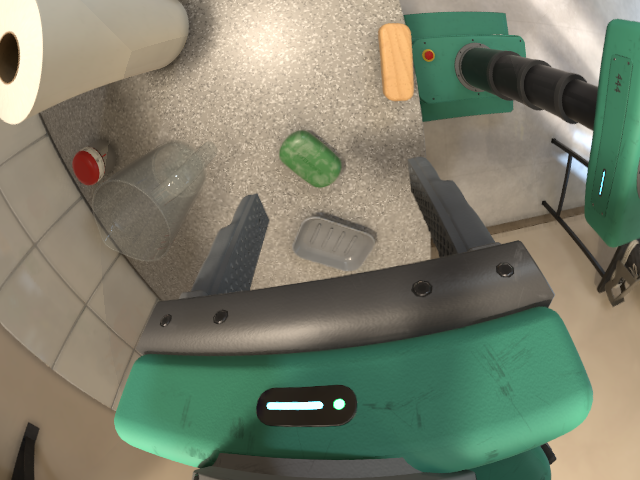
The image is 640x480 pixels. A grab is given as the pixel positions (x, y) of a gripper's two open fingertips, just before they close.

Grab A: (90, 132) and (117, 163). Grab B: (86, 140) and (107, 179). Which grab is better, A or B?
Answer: B

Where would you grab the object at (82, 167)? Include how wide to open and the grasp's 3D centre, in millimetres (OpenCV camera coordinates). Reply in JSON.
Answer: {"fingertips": [[83, 141], [106, 182]], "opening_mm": 83, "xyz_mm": [-368, -127, 339]}

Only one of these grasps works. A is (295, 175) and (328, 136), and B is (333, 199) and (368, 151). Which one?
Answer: A

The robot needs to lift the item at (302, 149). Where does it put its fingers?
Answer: [[293, 174], [330, 137]]

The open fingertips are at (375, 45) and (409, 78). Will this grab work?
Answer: No

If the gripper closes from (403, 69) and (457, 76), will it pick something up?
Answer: No

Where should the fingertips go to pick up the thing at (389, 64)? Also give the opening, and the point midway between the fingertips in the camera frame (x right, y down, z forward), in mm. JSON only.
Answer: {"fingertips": [[369, 62], [416, 61]], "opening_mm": 58, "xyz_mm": [88, -214, 280]}

